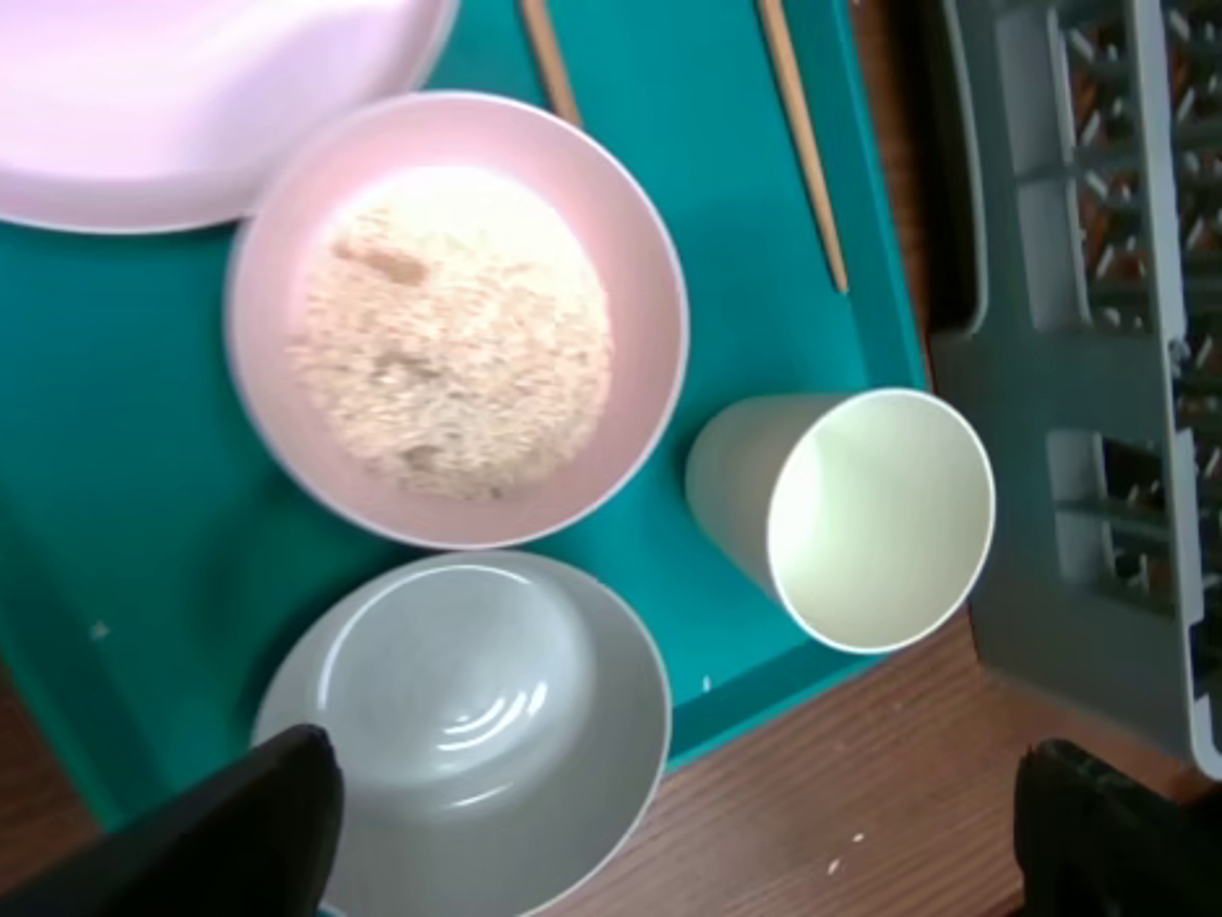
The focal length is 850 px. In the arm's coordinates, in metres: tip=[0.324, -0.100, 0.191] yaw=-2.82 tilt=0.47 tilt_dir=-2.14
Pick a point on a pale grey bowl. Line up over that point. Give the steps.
Pale grey bowl: pixel (480, 681)
Spot straight below the gripper: (466, 495)
Error right in the picture ≈ 0.005 m
Error up in the picture ≈ -0.069 m
Picture right, in the arm's axes = (cos(yaw), sin(yaw)) = (cos(-2.82), sin(-2.82)) = (-0.949, -0.316)
Picture up, in the arm's axes = (-sin(yaw), cos(yaw)) = (0.316, -0.949)
Move = error right × picture right + error up × picture up = 0.005 × (-0.949, -0.316) + (-0.069) × (0.316, -0.949) = (-0.027, 0.064) m
Target = tip + move = (0.324, -0.100) + (-0.027, 0.064) = (0.297, -0.036) m
Distance to move = √((-0.027)² + 0.064²) = 0.069 m
Already lined up (within 0.02 m)? 0.069 ≥ 0.02, so no
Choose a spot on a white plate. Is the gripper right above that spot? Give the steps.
White plate: pixel (82, 115)
Spot straight below the gripper: (466, 495)
Error right in the picture ≈ -0.094 m
Error up in the picture ≈ 0.103 m
Picture right, in the arm's axes = (cos(yaw), sin(yaw)) = (cos(-2.82), sin(-2.82)) = (-0.949, -0.316)
Picture up, in the arm's axes = (-sin(yaw), cos(yaw)) = (0.316, -0.949)
Move = error right × picture right + error up × picture up = -0.094 × (-0.949, -0.316) + 0.103 × (0.316, -0.949) = (0.122, -0.068) m
Target = tip + move = (0.324, -0.100) + (0.122, -0.068) = (0.446, -0.168) m
Distance to move = √(0.122² + (-0.068)²) = 0.140 m
Lined up (within 0.02 m)? 0.140 ≥ 0.02, so no
